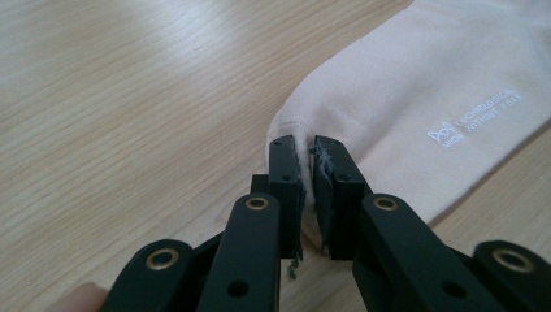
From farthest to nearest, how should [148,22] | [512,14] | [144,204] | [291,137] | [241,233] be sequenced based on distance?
[148,22] → [512,14] → [144,204] → [291,137] → [241,233]

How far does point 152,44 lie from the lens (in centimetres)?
16.8

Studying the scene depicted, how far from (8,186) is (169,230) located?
0.08 metres

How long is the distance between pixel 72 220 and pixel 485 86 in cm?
18.8

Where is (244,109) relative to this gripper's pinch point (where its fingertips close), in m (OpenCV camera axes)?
(-0.025, -0.030, 0.027)

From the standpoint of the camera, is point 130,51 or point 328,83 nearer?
point 328,83

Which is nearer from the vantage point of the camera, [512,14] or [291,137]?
[291,137]

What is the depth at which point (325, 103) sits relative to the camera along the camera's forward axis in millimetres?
102

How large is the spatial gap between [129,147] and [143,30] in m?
0.09

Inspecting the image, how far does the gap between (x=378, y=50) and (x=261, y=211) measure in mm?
98

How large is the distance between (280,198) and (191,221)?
0.06 meters

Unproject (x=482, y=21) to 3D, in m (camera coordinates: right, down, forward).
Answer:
(0.110, -0.072, 0.149)

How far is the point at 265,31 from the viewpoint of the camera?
0.17 m

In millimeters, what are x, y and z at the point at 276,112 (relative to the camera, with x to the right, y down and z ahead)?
(0, -21, 138)

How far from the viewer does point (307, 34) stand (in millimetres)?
162

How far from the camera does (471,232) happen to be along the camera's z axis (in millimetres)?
106

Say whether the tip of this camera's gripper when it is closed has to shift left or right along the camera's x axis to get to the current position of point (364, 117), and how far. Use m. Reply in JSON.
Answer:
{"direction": "right", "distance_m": 0.023}

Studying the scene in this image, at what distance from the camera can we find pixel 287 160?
8.4 cm

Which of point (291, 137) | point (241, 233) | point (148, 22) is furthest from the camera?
point (148, 22)

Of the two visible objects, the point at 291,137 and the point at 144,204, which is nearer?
the point at 291,137

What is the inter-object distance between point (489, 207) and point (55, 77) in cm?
22.6

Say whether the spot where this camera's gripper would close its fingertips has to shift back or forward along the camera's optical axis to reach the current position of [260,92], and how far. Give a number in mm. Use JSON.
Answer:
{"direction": "forward", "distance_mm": 31}

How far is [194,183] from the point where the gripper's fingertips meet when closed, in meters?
0.05

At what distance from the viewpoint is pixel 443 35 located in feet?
0.45

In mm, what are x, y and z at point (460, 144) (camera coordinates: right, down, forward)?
(70, -4, 106)

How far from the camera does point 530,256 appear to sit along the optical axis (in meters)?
0.06

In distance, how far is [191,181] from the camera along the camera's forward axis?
0.12 metres
